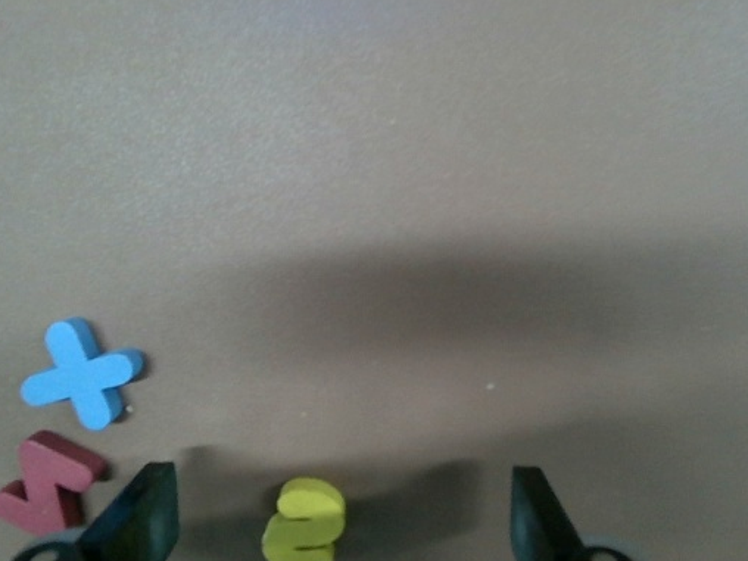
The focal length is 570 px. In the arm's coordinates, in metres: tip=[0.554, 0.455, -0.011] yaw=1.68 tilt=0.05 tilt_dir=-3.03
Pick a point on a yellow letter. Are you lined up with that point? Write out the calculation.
Yellow letter: at (304, 523)
Where the gripper would land: (349, 479)
Offset right in the picture ≈ -0.011 m
Offset up in the picture ≈ -0.007 m
Picture right, in the arm's axes = (cos(yaw), sin(yaw)) = (cos(1.68), sin(1.68)) = (-0.109, 0.994)
Picture up, in the arm's axes = (-sin(yaw), cos(yaw)) = (-0.994, -0.109)
Move = offset right × picture right + offset up × picture up = -0.011 × (-0.109, 0.994) + (-0.007) × (-0.994, -0.109) = (0.008, -0.010) m
Target = tip + move = (0.554, 0.455) + (0.008, -0.010) = (0.562, 0.445) m
Distance to move = √(0.008² + (-0.010)²) = 0.013 m
Lined up (within 0.02 m)? 0.013 < 0.02, so yes
